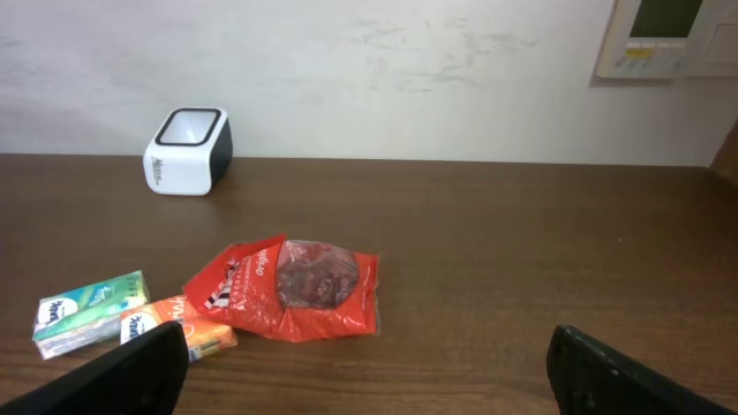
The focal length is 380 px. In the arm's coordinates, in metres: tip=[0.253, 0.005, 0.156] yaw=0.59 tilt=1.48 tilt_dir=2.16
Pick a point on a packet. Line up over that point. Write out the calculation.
Packet: pixel (209, 334)
Spot straight below the gripper: below the image
Error right in the image ≈ -0.118 m
Error up in the image ≈ 0.128 m
Image right, in the arm's axes = (cos(yaw), sin(yaw)) = (cos(0.59), sin(0.59)) = (0.831, 0.556)
Image up, in the arm's axes = (-sin(yaw), cos(yaw)) = (-0.556, 0.831)
Move = error right * image right + error up * image up = -0.118 * (0.831, 0.556) + 0.128 * (-0.556, 0.831) = (-0.169, 0.041) m
Goal = tip + move = (0.253, 0.005) + (-0.169, 0.041) = (0.084, 0.046) m
Distance to move = sqrt((-0.169)^2 + 0.041^2) = 0.174 m
Already lined up (within 0.02 m)? 0.174 >= 0.02, so no
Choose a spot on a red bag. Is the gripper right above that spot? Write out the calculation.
Red bag: pixel (285, 288)
Spot straight below the gripper: below the image
Error right in the image ≈ -0.067 m
Error up in the image ≈ 0.168 m
Image right, in the arm's axes = (cos(yaw), sin(yaw)) = (cos(0.59), sin(0.59)) = (0.831, 0.556)
Image up, in the arm's axes = (-sin(yaw), cos(yaw)) = (-0.556, 0.831)
Move = error right * image right + error up * image up = -0.067 * (0.831, 0.556) + 0.168 * (-0.556, 0.831) = (-0.149, 0.102) m
Goal = tip + move = (0.253, 0.005) + (-0.149, 0.102) = (0.104, 0.107) m
Distance to move = sqrt((-0.149)^2 + 0.102^2) = 0.181 m
Lined up (within 0.02 m)? 0.181 >= 0.02, so no
